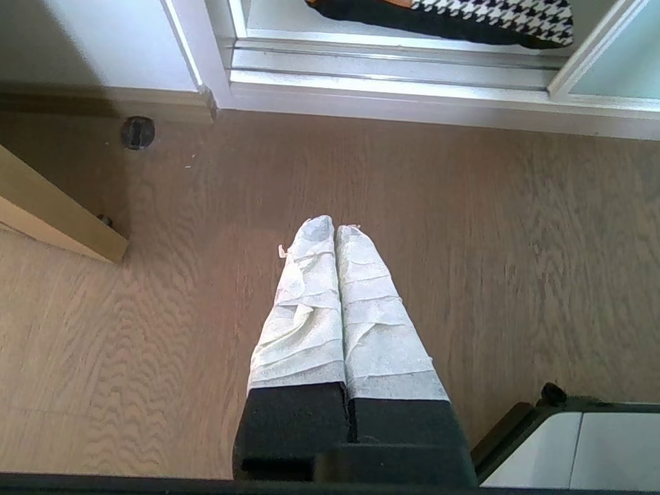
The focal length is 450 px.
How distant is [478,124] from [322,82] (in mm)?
288

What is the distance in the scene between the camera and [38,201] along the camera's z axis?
18.40 inches

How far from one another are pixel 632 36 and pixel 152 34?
64.9cm

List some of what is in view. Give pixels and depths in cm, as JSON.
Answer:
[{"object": "wood floor", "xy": [534, 275], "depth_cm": 75.7}]

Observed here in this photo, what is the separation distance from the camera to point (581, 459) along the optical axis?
43.9cm

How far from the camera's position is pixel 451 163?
0.804m

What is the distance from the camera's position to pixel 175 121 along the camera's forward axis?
801mm

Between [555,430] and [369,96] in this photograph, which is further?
[369,96]

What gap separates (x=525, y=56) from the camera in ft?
2.578

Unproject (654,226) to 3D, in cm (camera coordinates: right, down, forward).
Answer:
(53.2, -3.4, 79.0)

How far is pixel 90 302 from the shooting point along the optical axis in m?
0.705

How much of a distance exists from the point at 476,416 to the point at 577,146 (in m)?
0.498

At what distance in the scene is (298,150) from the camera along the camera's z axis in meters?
0.798

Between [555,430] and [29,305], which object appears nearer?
[555,430]

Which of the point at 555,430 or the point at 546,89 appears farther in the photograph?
the point at 546,89

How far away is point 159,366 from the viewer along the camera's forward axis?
0.686 metres

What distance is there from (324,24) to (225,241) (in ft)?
1.359

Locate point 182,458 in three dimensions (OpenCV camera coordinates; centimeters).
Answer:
(-22.4, 32.0, 65.2)
